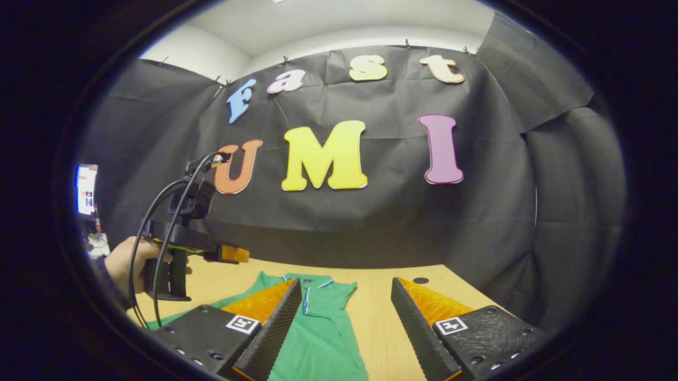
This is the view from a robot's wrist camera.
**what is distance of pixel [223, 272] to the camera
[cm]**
roughly 53.3 cm

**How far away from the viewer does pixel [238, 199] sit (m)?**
roughly 0.772 m

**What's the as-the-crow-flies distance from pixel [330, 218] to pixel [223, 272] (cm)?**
roughly 49.5 cm

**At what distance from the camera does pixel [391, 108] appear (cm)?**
roughly 68.6 cm

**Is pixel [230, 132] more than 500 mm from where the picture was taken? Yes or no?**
yes

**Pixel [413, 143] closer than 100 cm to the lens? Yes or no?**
yes

